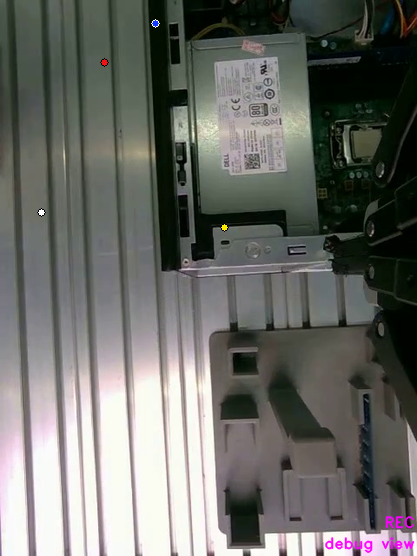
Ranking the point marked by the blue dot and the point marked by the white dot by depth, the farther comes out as the point marked by the white dot.
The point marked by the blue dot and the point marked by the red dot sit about 20.5 cm from each other.
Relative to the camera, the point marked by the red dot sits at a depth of 38.8 cm.
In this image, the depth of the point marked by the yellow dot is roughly 21.3 cm.
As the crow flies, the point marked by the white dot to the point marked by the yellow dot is 26.9 cm.
